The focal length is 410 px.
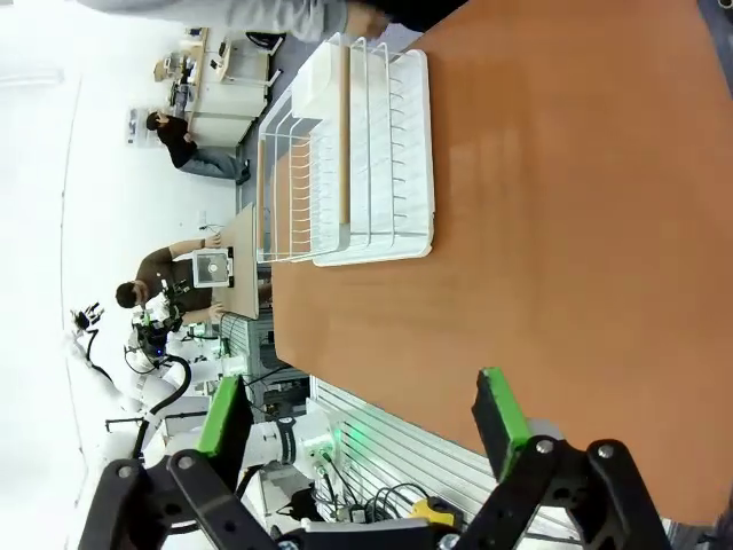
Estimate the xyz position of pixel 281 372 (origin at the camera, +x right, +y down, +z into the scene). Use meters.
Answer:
(-0.466, 0.489, 2.170)

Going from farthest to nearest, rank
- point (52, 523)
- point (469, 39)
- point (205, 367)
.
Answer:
point (52, 523) > point (205, 367) > point (469, 39)

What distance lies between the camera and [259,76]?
407.3 centimetres

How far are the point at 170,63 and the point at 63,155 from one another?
182.6 centimetres

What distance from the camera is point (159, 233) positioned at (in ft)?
15.794

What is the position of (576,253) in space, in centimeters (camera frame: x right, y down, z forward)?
(20.3, -2.7, 36.9)

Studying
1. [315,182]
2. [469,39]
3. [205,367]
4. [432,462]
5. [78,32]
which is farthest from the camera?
[78,32]

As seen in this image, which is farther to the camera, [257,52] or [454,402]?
[257,52]

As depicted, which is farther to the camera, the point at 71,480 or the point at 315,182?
the point at 71,480

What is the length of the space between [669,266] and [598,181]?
106 mm

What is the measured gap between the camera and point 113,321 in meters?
4.521

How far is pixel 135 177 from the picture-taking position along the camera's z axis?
4.628 meters

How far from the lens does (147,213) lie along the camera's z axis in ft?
15.505

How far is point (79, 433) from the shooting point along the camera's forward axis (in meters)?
4.204

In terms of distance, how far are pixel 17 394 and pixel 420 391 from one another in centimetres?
573.8

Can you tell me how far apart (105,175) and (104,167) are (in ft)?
0.357

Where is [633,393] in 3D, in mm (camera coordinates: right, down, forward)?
(239, 100, 310)

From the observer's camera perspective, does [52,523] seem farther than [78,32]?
No

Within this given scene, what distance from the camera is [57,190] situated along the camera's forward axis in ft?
13.488

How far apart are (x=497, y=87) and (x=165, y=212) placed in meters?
5.229

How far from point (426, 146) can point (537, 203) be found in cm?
18.9

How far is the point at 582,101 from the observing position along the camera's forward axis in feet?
1.132

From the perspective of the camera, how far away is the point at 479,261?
0.492 m
